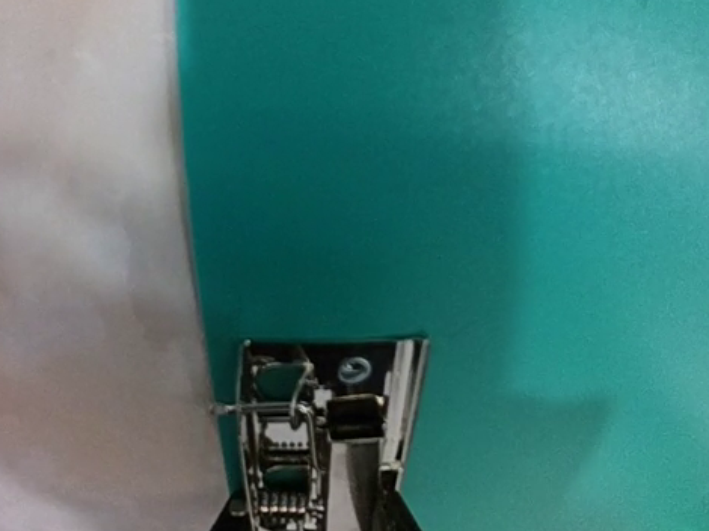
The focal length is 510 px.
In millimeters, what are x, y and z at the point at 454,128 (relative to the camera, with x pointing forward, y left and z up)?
(63, -13, 17)

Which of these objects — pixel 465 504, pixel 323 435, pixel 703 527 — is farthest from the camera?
pixel 703 527

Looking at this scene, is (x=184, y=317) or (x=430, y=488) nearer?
(x=184, y=317)

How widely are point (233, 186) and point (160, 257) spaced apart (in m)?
0.015

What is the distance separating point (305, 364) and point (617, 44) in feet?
0.212

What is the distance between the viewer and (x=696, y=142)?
6.8cm

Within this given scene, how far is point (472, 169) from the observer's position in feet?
0.216

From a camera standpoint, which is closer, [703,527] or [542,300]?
[542,300]

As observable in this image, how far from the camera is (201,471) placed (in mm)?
88

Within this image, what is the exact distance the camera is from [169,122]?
0.191 ft

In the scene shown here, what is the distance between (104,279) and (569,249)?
0.069 m

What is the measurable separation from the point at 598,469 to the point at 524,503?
1.9cm

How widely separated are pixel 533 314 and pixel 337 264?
0.109 feet

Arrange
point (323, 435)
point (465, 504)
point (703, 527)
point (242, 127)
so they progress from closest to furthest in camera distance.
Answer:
point (242, 127) < point (323, 435) < point (465, 504) < point (703, 527)

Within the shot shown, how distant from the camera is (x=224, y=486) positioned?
3.57 inches

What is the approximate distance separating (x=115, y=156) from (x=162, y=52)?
0.015 metres

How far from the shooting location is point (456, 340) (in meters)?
0.079

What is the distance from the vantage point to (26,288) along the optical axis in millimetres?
66

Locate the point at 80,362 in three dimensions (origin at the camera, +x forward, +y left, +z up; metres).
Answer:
(0.073, 0.044, -0.016)

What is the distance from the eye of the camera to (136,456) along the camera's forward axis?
8.5 cm

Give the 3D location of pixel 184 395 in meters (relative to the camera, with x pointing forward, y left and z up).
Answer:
(0.079, 0.027, -0.022)

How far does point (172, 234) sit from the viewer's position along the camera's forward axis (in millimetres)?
65

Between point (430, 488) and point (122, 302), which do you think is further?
point (430, 488)
